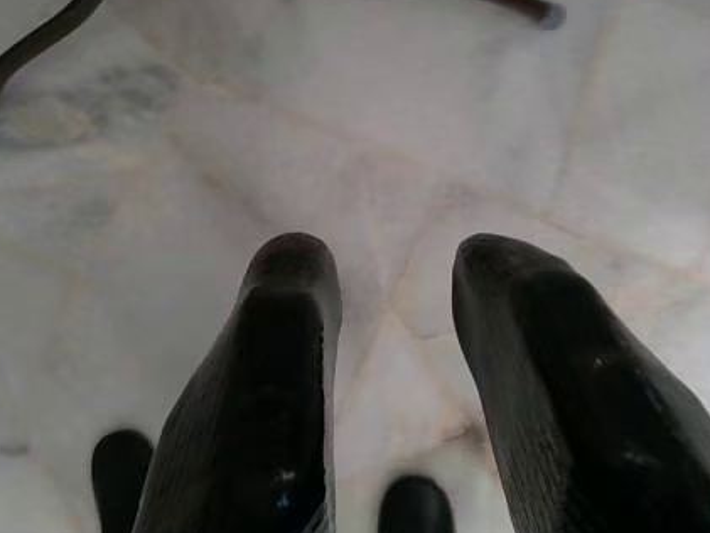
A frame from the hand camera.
Input: What depth would a depth sensor at the camera report for the surface at x=425, y=162? No need to be exact.
Output: About 28 inches.
Input: Tell me the distance from the viewpoint to the surface at x=376, y=370. No need to be exact.
Output: About 27 inches.
Input: I need to know: is the surface at x=656, y=36 over 67 inches from the camera?
Output: No.
Input: Estimate the distance that separates the surface at x=656, y=36 and the surface at x=29, y=78. No need to be exact.
Output: About 28 inches.
